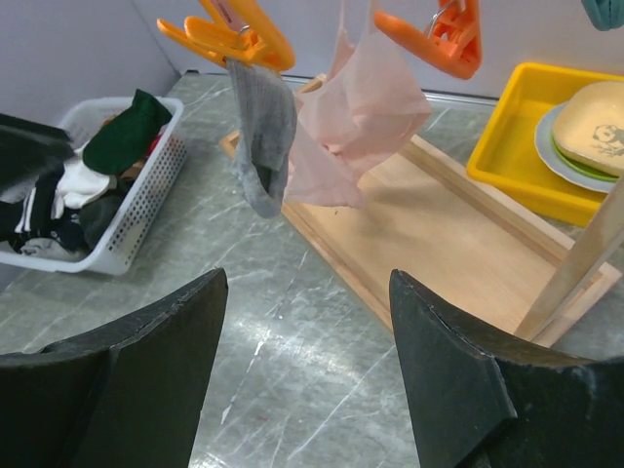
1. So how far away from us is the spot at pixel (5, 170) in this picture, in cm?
24.1
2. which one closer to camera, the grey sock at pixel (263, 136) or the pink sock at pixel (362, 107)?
grey sock
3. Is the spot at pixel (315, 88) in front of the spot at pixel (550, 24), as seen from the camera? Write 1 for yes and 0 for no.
0
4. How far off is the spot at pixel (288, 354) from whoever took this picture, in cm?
50.9
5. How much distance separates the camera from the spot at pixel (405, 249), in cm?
54.7
